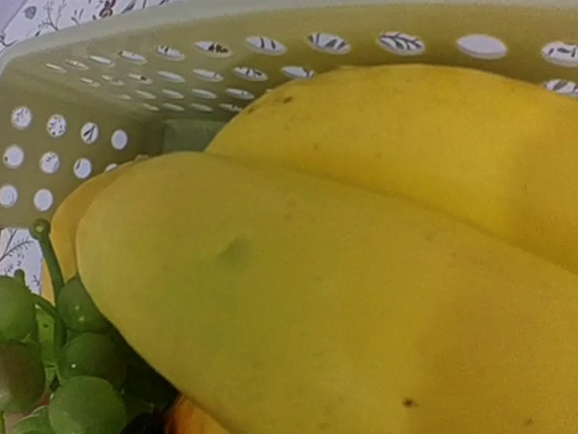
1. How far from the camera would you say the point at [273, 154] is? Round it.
9 cm.
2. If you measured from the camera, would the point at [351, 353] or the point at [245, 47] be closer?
The point at [351, 353].
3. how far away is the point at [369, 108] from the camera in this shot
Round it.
8 cm.
